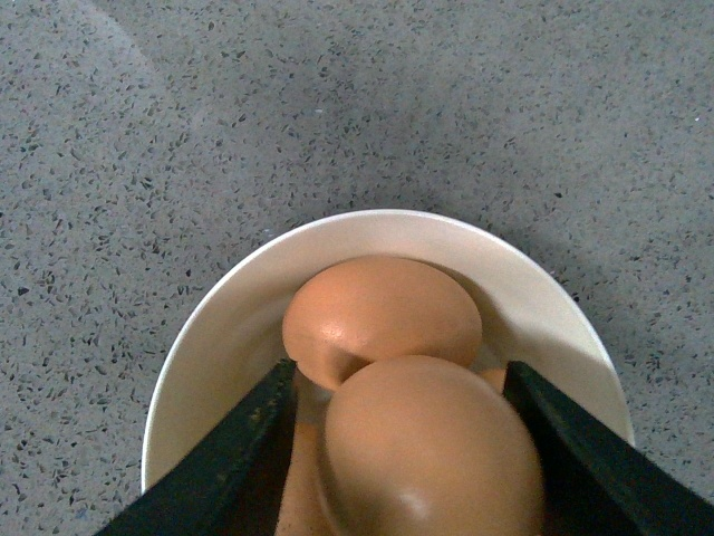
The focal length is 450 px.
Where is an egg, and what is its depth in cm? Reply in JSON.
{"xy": [375, 307], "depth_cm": 11.4}
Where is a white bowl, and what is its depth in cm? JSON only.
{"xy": [229, 343], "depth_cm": 12.0}
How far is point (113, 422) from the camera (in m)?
0.142
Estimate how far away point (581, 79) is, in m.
0.195
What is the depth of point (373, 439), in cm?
7.7
